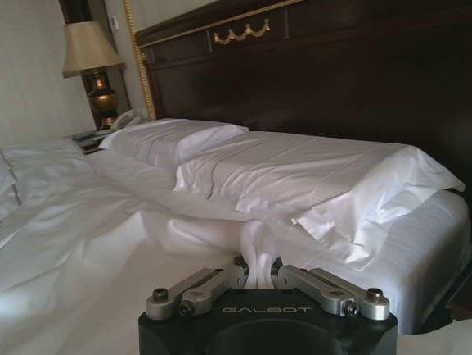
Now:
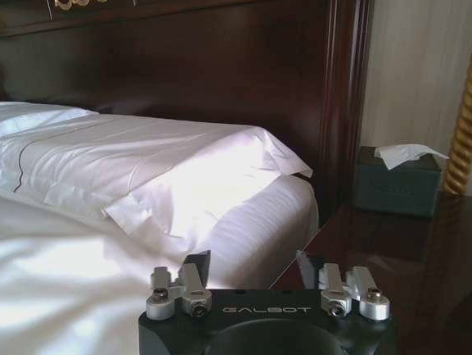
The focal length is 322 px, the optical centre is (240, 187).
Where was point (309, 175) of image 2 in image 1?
[462, 190]
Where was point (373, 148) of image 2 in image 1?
out of view
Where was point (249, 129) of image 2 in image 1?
[403, 149]
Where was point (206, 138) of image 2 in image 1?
[368, 158]
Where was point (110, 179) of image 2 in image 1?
[295, 195]
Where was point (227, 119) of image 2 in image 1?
[374, 134]
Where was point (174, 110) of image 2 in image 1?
[319, 126]
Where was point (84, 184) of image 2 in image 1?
[269, 197]
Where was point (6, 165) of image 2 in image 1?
[200, 178]
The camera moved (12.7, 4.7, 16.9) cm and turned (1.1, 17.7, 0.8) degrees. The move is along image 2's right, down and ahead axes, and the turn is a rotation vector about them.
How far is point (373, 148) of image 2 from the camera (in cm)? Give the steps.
Match in image 1: out of view, so can't triangulate
Estimated depth ≈ 57.0 cm
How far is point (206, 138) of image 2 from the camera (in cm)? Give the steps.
Match in image 1: (368, 158)
Lens distortion: small
With the camera's turn undone = (368, 158) rotated by (-1.1, -17.7, -0.8) degrees = (262, 165)
Shift in x = 262 - 206 = 56 px
Pixels from centre = 262 - 240 = 22 px
Depth = (focal length × move right - pixels from centre × move ahead) / shift = (322 × 12.7 - 22 × 16.9) / 56 = (4089.4 - 371.8) / 56 = 3717.6 / 56 = 66.4 cm
